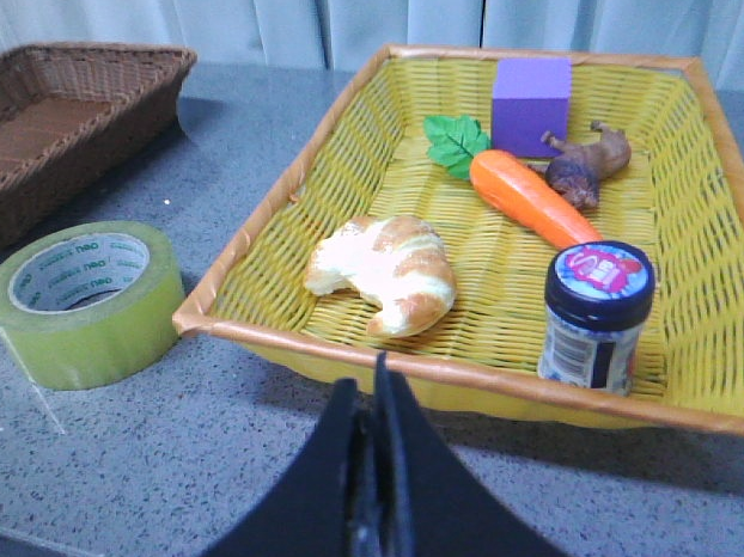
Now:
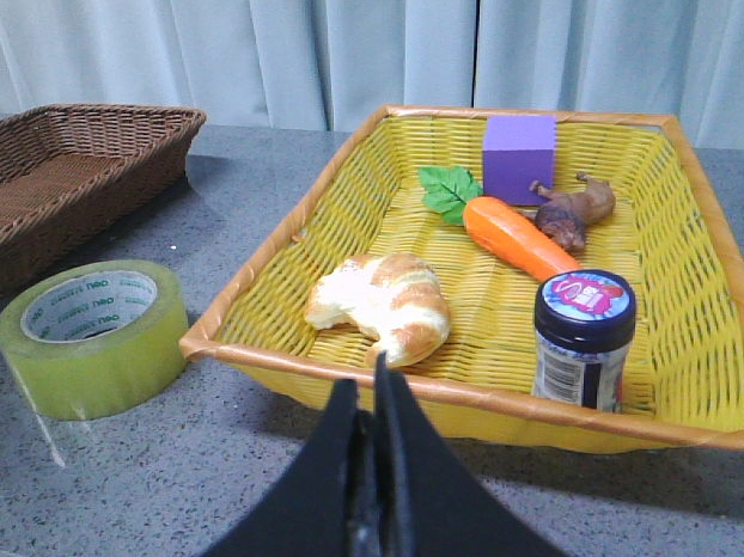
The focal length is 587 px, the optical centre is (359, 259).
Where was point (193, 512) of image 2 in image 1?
[192, 487]
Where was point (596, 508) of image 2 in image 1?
[602, 485]
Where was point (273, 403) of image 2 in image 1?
[272, 373]
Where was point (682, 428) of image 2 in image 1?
[695, 412]
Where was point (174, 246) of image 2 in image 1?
[167, 201]
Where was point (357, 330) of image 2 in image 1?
[358, 296]
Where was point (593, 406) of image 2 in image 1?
[603, 384]
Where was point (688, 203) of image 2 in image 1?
[710, 160]
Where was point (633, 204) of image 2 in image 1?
[649, 156]
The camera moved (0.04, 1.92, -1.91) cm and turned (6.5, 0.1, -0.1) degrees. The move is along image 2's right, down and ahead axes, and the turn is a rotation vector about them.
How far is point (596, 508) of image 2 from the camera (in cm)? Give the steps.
Match in image 1: (602, 485)
Lens distortion: small
Corrected for the turn = (602, 485) rotated by (-6.5, -0.1, 0.1) degrees = (613, 566)
Parallax in y = 566 − 508 = 58 px
Pixels from centre = 566 − 259 = 307 px
Depth = (focal length × move down − pixels from centre × move ahead) ÷ parallax = (587 × 1.92 − 307 × (-1.91)) ÷ 58 = (1127.04 − (-586.37)) ÷ 58 = 1713.41 ÷ 58 = 29.5 cm
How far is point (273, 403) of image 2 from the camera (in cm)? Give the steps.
Match in image 1: (272, 373)
Lens distortion: small
Corrected for the turn = (272, 373) rotated by (-6.5, -0.1, 0.1) degrees = (268, 444)
Parallax in y = 444 − 403 = 41 px
Pixels from centre = 444 − 259 = 185 px
Depth = (focal length × move down − pixels from centre × move ahead) ÷ parallax = (587 × 1.92 − 185 × (-1.91)) ÷ 41 = (1127.04 − (-353.35)) ÷ 41 = 1480.39 ÷ 41 = 36.1 cm
